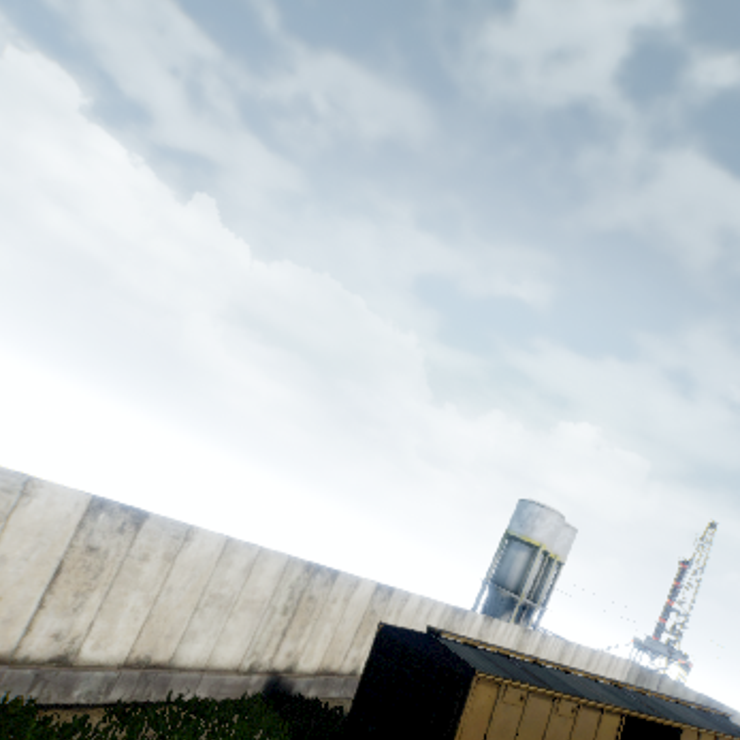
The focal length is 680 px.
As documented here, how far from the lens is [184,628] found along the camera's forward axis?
1370 cm

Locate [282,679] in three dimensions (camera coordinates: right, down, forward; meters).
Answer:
(-2.28, 8.23, 17.07)

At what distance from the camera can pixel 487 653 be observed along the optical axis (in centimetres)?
1447

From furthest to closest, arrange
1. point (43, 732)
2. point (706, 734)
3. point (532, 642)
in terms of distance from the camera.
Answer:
1. point (532, 642)
2. point (706, 734)
3. point (43, 732)

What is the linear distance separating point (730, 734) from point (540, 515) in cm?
3790

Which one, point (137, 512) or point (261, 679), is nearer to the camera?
point (137, 512)

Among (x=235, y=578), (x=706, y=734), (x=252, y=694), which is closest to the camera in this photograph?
(x=235, y=578)

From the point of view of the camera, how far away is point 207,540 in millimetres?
13665

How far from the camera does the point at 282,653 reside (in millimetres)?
16849

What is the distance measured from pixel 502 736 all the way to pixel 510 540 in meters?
44.8

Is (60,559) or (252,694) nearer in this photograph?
(60,559)

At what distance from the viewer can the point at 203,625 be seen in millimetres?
14164

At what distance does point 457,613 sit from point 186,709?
47.3 feet

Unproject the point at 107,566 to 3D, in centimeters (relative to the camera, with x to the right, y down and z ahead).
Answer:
(-462, 358, 1175)

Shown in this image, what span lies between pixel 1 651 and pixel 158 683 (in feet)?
12.7

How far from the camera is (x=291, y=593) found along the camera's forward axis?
650 inches

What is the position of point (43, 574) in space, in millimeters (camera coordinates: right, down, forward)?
(-5270, 3421, 10760)

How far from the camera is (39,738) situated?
386 inches

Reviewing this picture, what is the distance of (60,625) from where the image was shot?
1124 centimetres

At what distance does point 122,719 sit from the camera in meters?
12.1

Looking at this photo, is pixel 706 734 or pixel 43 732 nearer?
pixel 43 732

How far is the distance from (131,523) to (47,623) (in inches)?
81.6

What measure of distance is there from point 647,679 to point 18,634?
7798 centimetres
